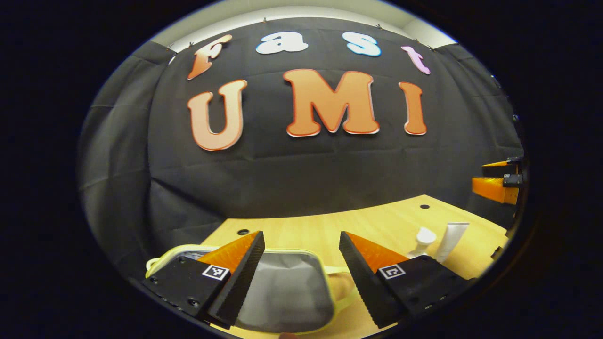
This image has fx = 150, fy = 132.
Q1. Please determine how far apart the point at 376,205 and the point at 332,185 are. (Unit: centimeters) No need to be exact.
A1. 28 centimeters

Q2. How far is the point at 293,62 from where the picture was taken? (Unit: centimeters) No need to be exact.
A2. 45 centimeters

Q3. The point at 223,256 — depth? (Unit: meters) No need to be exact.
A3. 0.09 meters

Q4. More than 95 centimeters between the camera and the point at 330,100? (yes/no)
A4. no

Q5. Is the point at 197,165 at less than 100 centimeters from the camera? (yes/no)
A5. yes

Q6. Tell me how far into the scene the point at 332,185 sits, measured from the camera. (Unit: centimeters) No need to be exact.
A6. 64 centimeters

